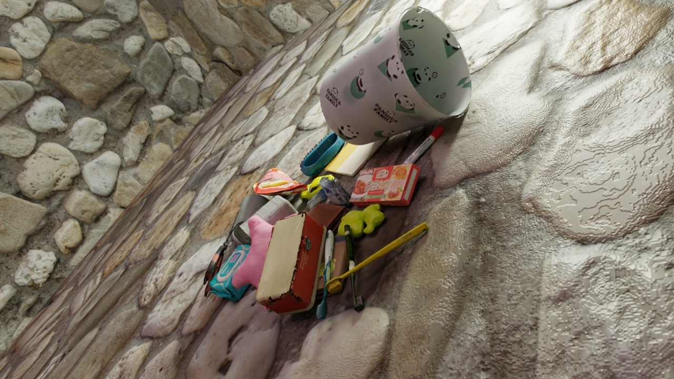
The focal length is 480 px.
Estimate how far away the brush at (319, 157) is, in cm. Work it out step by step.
Edges: (303, 173), (339, 137)
Actual span across the view ≈ 13.0 cm
Span in pixels = √((339 - 303)² + (173 - 137)²) = 51 px
Depth = focal length × actual span / span in pixels = 480 × 13.0 / 51 = 122.4 cm
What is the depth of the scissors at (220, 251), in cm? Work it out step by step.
Edges: (237, 217), (203, 295)
Actual span across the view ≈ 20.3 cm
Span in pixels = √((237 - 203)² + (295 - 217)²) = 85 px
Depth = focal length × actual span / span in pixels = 480 × 20.3 / 85 = 114.6 cm
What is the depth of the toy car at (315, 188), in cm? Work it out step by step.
Edges: (300, 199), (330, 174)
Actual span across the view ≈ 9.2 cm
Span in pixels = √((330 - 300)² + (199 - 174)²) = 39 px
Depth = focal length × actual span / span in pixels = 480 × 9.2 / 39 = 113.2 cm
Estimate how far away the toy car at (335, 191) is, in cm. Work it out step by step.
Edges: (321, 177), (349, 206)
Actual span across the view ≈ 8.5 cm
Span in pixels = √((349 - 321)² + (206 - 177)²) = 40 px
Depth = focal length × actual span / span in pixels = 480 × 8.5 / 40 = 102.0 cm
